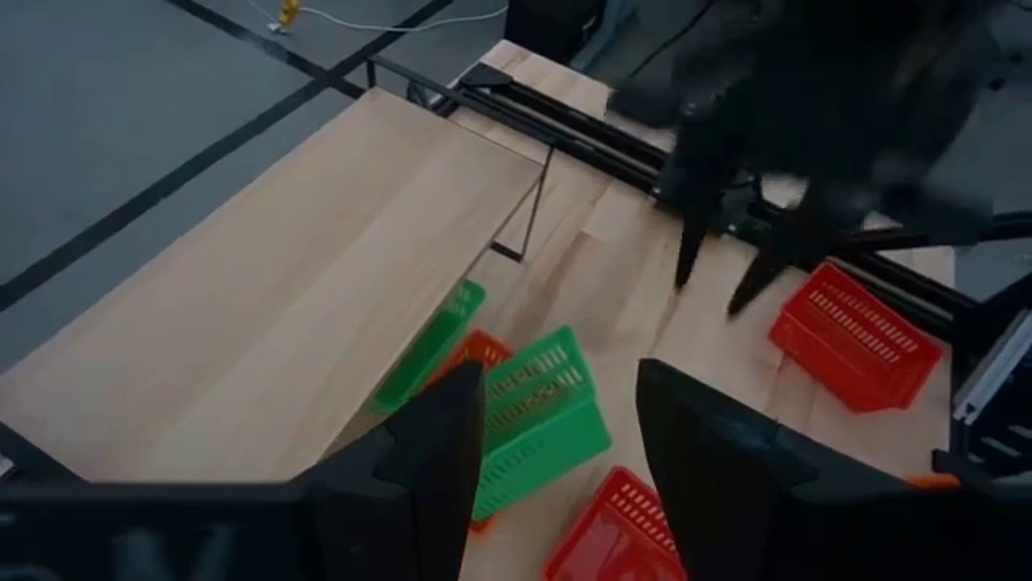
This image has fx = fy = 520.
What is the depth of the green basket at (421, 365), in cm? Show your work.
Real size ≈ 15.6 cm
Edges: (379, 412), (479, 286)
Apparent size = √((479 − 379)² + (412 − 286)²) = 161 px
Distance from the camera = focal length × real size / apparent size = 520 × 15.6 / 161 = 50.4 cm
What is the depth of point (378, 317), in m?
0.378
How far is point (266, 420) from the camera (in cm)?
32.3
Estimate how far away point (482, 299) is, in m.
0.528
